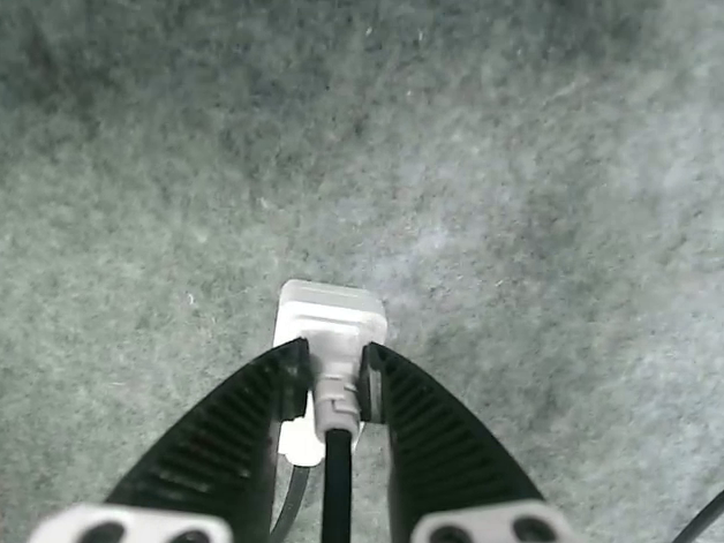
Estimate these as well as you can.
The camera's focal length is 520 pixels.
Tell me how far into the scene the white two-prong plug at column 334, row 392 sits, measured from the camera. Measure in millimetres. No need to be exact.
121

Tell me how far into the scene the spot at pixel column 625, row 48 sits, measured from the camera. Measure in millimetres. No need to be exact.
111

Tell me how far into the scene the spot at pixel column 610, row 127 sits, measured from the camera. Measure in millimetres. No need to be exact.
119

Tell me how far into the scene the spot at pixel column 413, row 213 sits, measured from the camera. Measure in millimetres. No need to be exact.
131

